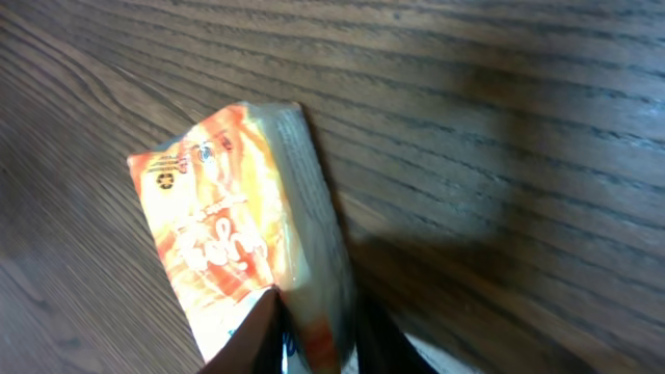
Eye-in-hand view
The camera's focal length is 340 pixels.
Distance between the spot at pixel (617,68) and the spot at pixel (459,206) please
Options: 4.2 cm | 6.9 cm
4.2 cm

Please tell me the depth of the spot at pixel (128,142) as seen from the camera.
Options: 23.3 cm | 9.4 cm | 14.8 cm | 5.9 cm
14.8 cm

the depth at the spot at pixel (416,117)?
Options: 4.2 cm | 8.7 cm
8.7 cm

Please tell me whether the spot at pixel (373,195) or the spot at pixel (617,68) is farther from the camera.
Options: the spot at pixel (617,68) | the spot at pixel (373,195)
the spot at pixel (373,195)

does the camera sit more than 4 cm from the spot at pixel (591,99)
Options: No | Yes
Yes

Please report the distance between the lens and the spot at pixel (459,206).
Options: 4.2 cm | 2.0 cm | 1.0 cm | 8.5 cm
8.5 cm

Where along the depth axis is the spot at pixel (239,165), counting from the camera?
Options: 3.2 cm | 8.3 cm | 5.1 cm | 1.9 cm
8.3 cm

